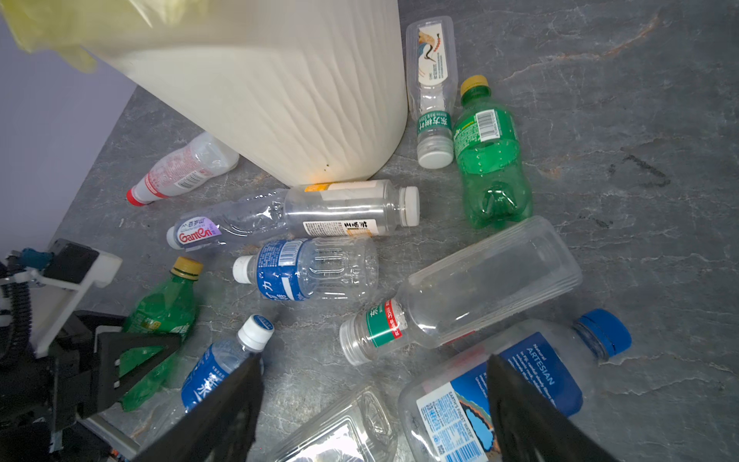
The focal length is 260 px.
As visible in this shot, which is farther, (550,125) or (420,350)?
(550,125)

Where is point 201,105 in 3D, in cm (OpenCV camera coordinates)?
(-12.4, -7.9, 18.7)

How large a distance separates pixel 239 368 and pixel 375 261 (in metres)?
0.21

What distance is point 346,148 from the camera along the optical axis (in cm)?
26.6

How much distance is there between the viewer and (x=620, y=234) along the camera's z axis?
0.814 feet

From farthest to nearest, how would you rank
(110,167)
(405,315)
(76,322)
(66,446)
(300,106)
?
1. (110,167)
2. (66,446)
3. (76,322)
4. (405,315)
5. (300,106)

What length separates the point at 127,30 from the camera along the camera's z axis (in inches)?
4.32

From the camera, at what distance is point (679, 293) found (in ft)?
0.73

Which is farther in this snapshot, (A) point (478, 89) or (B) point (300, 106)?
(A) point (478, 89)

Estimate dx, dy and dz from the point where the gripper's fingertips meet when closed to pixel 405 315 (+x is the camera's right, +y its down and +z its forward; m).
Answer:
(0.029, 0.026, 0.133)

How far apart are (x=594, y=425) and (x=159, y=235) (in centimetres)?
57.2

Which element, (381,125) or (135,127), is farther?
(135,127)

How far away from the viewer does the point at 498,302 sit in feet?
0.68

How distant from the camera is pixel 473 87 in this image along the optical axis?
0.941 feet

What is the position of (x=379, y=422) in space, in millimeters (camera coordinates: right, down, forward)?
(5, 174, 241)

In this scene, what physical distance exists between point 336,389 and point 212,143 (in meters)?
0.33

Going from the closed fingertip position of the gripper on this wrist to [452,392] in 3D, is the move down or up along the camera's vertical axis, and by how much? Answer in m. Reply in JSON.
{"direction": "down", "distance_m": 0.067}

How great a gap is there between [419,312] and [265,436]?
0.22m

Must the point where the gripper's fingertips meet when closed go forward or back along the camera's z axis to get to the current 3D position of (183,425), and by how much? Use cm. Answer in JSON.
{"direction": "back", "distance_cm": 3.2}

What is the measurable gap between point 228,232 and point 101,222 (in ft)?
1.12

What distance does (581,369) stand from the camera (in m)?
0.18

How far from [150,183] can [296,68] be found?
1.169 feet

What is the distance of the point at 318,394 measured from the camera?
27.7 centimetres

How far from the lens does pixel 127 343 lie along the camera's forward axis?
258mm

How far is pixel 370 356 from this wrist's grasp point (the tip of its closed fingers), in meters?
0.16

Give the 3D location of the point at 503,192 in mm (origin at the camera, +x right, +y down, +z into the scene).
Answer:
(118, -25, 237)

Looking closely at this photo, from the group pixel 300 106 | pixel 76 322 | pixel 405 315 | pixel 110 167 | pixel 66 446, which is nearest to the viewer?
pixel 300 106
